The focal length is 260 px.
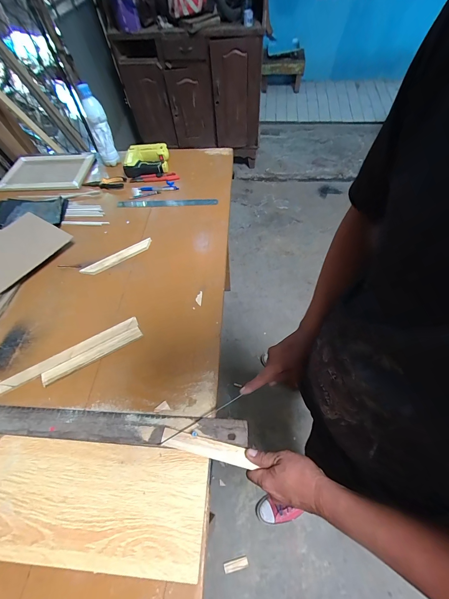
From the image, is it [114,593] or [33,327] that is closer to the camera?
[114,593]

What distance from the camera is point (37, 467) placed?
0.434 m

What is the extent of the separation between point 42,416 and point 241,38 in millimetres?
2212

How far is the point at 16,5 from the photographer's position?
1175mm

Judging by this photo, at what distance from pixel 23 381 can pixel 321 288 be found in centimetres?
60.7

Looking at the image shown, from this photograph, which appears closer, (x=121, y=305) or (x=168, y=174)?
(x=121, y=305)

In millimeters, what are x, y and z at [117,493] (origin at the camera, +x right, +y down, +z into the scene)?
(-170, 309, 413)

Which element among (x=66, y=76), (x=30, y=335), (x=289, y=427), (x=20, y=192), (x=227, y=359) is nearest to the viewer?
(x=30, y=335)

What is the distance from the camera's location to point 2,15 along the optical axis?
125.4cm

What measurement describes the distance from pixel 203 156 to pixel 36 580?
1.130 meters

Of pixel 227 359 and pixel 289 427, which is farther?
pixel 227 359

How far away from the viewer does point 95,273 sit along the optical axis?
2.206ft

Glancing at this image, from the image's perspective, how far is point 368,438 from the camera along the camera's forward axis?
28.6cm

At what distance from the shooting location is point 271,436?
46.08 inches

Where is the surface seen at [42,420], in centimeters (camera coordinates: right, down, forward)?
(-33.2, 22.0, 47.2)

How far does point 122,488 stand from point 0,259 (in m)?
0.706

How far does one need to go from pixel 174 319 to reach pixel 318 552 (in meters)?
1.064

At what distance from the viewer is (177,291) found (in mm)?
663

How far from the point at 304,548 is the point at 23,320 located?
4.022 ft

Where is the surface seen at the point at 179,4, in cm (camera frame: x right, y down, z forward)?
(-25.6, -166.2, 146.0)

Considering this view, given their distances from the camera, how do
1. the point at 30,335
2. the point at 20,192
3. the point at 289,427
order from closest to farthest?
the point at 30,335
the point at 20,192
the point at 289,427

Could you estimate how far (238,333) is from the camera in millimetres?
1404

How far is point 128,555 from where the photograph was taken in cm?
37.4
